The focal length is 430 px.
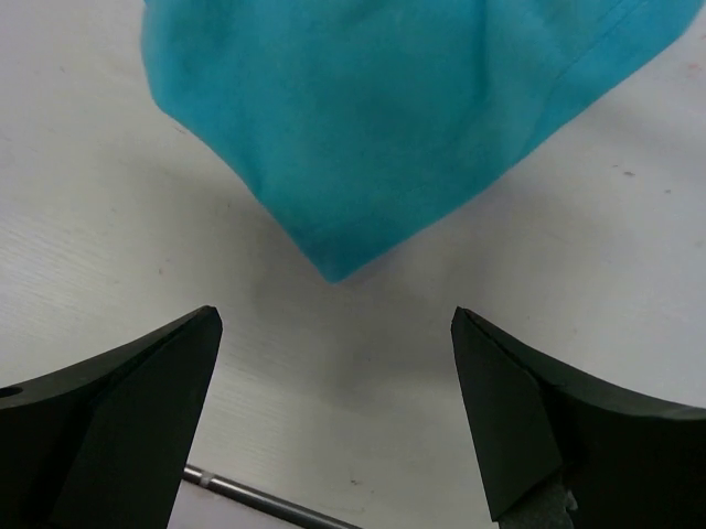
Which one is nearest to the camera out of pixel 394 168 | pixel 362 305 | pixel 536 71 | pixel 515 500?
pixel 515 500

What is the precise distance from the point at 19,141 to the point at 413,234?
0.14m

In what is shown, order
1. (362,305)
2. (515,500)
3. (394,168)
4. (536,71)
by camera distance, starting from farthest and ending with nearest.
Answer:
1. (362,305)
2. (394,168)
3. (536,71)
4. (515,500)

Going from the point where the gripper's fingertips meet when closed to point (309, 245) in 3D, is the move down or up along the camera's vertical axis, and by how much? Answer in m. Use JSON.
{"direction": "up", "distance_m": 0.026}

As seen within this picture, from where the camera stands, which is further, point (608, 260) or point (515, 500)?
point (608, 260)

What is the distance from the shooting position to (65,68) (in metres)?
0.14

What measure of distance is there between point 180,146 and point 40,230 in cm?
7.9

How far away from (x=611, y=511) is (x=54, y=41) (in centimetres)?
18.3

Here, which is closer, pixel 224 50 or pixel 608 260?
pixel 224 50

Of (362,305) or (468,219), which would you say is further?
(362,305)

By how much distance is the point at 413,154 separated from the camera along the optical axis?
0.443ft

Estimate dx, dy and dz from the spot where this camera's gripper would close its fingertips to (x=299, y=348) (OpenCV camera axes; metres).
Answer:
(-0.017, 0.017, 0.040)

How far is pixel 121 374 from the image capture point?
0.289 ft

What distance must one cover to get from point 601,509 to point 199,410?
109 millimetres

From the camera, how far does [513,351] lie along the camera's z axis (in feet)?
0.34

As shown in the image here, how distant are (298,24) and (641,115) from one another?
0.331 ft

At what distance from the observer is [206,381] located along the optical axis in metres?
0.14

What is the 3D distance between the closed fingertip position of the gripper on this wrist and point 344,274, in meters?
0.02

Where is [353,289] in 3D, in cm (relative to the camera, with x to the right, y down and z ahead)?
(0.0, 0.7, 16.8)

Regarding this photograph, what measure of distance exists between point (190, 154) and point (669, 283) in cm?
17.2

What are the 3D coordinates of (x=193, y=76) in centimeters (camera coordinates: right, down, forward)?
(-4.8, -5.9, 13.0)

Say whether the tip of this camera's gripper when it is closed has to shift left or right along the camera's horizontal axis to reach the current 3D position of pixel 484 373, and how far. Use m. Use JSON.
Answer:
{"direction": "right", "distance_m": 0.042}

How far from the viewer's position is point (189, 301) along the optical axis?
0.18m

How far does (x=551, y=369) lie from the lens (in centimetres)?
9.2

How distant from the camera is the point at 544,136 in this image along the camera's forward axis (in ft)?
0.42

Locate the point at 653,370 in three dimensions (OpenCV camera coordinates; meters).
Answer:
(0.120, 0.040, 0.170)

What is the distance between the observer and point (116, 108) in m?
0.14
